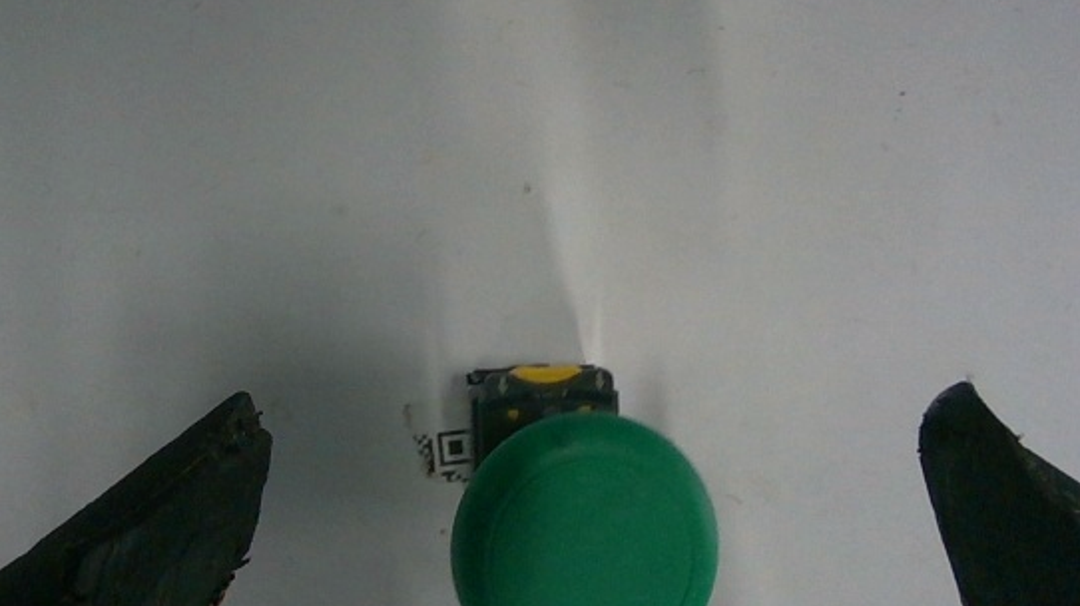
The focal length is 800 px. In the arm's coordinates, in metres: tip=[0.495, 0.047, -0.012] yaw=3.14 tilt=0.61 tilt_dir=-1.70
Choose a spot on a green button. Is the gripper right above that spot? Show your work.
Green button: at (586, 549)
Going straight down, the gripper lands at: (581, 411)
Error right in the image ≈ 0.001 m
Error up in the image ≈ -0.018 m
Image right, in the arm's axes = (cos(yaw), sin(yaw)) = (cos(3.14), sin(3.14)) = (-1.000, 0.002)
Image up, in the arm's axes = (-sin(yaw), cos(yaw)) = (-0.002, -1.000)
Move = error right · image right + error up · image up = 0.001 · (-1.000, 0.002) + (-0.018) · (-0.002, -1.000) = (-0.001, 0.018) m
Goal = tip + move = (0.495, 0.047) + (-0.001, 0.018) = (0.494, 0.065) m
Length of the move = √((-0.001)² + 0.018²) = 0.018 m
Lined up (within 0.02 m)? 0.018 < 0.02, so yes
